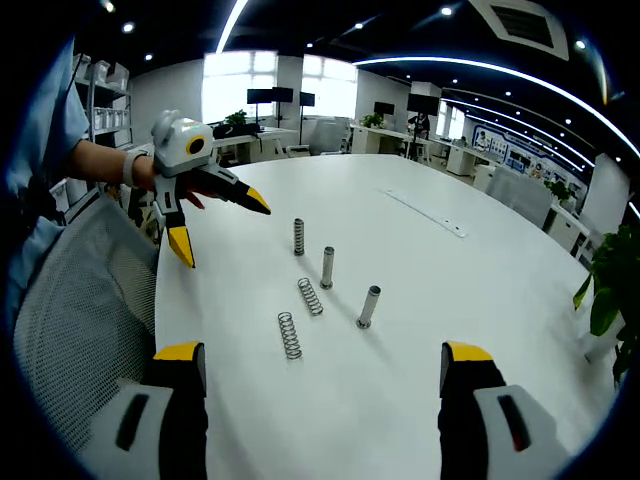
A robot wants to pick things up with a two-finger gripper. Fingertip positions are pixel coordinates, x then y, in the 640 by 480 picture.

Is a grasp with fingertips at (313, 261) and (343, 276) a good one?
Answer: Yes

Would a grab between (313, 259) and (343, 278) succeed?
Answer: Yes

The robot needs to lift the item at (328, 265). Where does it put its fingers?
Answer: [[320, 276], [335, 262]]

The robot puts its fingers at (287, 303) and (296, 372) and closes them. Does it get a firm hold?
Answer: Yes

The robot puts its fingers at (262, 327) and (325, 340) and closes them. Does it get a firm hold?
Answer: No

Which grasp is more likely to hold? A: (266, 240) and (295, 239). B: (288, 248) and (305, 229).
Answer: B

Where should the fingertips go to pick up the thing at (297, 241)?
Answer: [[281, 235], [317, 242]]

